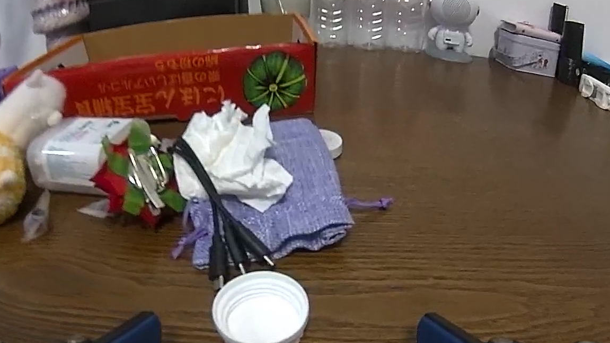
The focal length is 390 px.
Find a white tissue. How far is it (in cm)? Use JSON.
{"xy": [231, 149], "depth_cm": 22.8}
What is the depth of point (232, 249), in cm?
20.1
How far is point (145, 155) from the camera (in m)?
0.233
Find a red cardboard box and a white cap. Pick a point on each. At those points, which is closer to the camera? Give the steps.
Red cardboard box: pixel (175, 68), depth ≈ 33.0 cm
White cap: pixel (261, 312), depth ≈ 16.6 cm
Comparison: 16.6 < 33.0
Answer: white cap
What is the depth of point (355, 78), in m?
0.473
